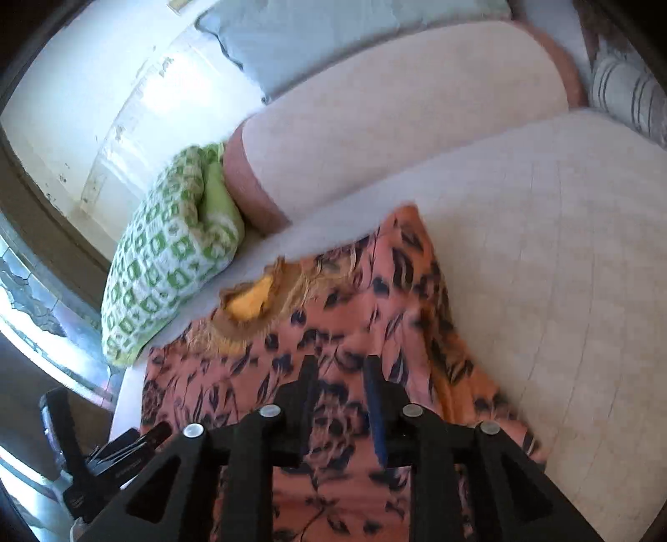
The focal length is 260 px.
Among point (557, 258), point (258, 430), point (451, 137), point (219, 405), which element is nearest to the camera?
point (258, 430)

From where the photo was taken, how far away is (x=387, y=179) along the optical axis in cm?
36.3

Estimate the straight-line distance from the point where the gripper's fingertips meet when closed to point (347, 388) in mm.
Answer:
43

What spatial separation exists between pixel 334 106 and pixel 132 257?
0.47m

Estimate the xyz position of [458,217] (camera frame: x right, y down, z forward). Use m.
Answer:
(0.122, -0.077, 0.233)

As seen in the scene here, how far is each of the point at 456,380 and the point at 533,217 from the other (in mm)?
170

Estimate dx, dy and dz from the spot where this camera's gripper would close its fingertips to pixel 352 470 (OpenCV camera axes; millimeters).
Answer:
(8, 72, 2)

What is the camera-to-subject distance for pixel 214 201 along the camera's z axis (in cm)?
43.4

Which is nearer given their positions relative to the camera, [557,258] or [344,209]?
[557,258]

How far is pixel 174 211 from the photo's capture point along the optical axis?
368mm

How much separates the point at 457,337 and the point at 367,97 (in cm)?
37.9

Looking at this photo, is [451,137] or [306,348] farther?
[451,137]

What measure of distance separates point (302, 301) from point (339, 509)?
0.623 feet

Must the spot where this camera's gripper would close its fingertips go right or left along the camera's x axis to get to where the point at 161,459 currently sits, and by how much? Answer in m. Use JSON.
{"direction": "left", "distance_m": 0.052}

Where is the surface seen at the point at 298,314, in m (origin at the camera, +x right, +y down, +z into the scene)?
(-0.038, 0.020, 0.244)

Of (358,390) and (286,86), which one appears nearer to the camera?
(358,390)

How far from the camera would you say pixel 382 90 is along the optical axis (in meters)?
0.31

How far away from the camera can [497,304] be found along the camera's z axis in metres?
0.16

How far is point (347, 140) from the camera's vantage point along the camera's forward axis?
1.170ft

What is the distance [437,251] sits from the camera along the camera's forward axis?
0.22 m

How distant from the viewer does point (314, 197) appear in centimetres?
41.5

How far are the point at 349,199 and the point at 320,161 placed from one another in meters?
0.08

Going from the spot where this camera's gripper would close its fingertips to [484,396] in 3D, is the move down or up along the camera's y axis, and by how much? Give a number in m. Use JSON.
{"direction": "down", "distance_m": 0.023}

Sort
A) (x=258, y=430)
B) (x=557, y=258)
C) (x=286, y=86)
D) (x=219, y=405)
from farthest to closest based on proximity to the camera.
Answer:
(x=286, y=86) → (x=219, y=405) → (x=557, y=258) → (x=258, y=430)

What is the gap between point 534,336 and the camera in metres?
0.13

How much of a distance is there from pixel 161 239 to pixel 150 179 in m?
0.55

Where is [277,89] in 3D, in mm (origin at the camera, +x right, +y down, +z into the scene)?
(-127, -424, 399)
